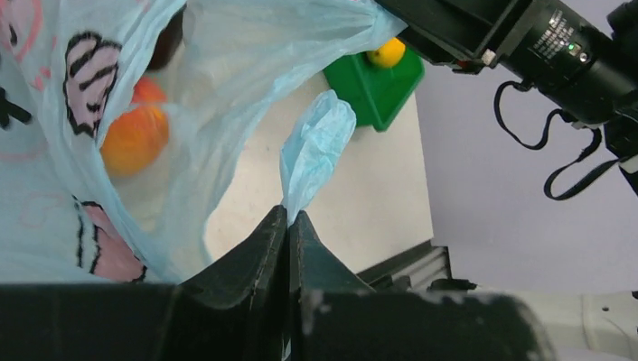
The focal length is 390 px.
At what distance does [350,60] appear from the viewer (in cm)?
54.9

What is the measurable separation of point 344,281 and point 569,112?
309 mm

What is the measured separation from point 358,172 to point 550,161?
0.394m

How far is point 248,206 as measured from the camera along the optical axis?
1.462ft

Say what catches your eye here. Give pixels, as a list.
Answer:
- orange-pink peach [136,137]
- dark fruit [166,36]
- bag [220,59]

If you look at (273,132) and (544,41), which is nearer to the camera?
(544,41)

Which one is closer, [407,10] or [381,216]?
[407,10]

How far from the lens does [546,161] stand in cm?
75.9

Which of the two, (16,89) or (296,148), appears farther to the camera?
(16,89)

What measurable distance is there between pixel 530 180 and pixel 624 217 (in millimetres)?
159

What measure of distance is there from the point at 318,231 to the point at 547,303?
0.298 metres

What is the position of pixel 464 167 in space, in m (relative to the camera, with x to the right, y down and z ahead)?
(0.310, -0.028, 0.851)

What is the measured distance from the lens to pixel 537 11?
255 millimetres

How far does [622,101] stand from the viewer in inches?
11.12

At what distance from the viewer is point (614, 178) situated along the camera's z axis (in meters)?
0.702

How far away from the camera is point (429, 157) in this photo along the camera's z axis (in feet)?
2.927

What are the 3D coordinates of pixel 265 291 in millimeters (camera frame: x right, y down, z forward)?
(-11, 22, 77)

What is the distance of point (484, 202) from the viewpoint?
833mm
